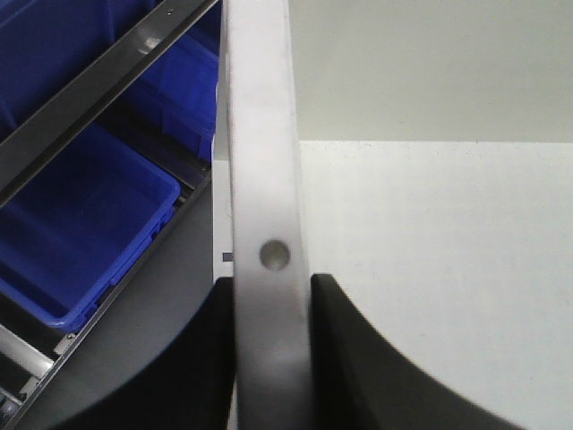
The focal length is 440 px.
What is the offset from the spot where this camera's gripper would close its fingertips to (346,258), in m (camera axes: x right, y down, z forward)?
(0.051, 0.017, 0.202)

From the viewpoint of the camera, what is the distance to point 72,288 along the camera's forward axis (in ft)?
3.371

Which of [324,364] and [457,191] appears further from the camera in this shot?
[457,191]

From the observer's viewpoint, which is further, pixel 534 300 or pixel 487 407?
pixel 534 300

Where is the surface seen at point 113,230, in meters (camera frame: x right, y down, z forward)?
(-0.418, 0.092, 1.127)

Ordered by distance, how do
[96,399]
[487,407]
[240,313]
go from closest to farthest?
[240,313] < [487,407] < [96,399]

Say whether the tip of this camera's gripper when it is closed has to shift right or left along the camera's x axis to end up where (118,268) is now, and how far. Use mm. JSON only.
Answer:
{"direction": "left", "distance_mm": 311}

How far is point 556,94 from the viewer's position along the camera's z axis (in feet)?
1.027

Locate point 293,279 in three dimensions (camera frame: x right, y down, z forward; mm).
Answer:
(4, 18, 92)

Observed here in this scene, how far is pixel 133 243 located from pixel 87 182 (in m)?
0.351

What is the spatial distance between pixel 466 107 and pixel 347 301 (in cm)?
26.4

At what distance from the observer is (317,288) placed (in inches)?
4.23

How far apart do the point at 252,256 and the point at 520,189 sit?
33.8 centimetres

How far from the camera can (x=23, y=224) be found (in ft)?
3.442

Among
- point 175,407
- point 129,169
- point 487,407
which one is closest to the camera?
point 175,407

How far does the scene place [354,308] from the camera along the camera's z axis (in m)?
0.097

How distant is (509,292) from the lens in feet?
1.065

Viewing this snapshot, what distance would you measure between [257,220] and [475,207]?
0.305 m

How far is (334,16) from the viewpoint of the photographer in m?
0.238

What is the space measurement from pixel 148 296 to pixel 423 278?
940 mm

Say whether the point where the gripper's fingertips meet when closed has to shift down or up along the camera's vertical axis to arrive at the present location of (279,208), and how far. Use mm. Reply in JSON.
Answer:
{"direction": "up", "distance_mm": 27}

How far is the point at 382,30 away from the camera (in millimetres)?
243

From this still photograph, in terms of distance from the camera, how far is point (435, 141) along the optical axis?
367mm

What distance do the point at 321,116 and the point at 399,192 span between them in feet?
0.286

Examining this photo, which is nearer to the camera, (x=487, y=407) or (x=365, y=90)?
(x=487, y=407)

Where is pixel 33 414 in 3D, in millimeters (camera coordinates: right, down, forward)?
(-554, 502, 1004)

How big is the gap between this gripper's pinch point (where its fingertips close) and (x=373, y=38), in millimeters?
181
